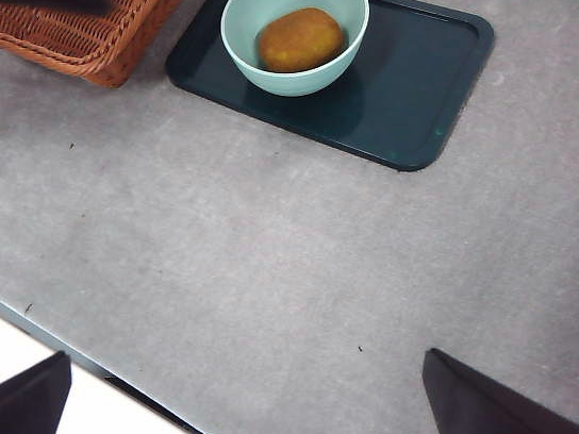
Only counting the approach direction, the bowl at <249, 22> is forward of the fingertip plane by 14.3in.
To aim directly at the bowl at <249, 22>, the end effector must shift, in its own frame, up.
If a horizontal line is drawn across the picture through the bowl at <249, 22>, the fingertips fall below it.
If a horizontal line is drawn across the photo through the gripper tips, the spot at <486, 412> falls below it.
